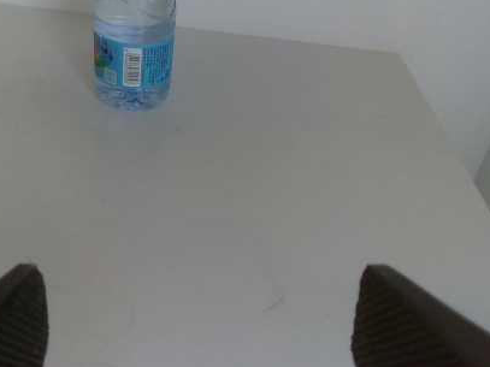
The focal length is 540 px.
Question: aligned with the bottle at 134,27 within 30 millimeters? True or false?
Answer: False

Question: How much further along its pointing direction must the tool tip go to reach the level of the bottle at 134,27?
Answer: 310 millimeters

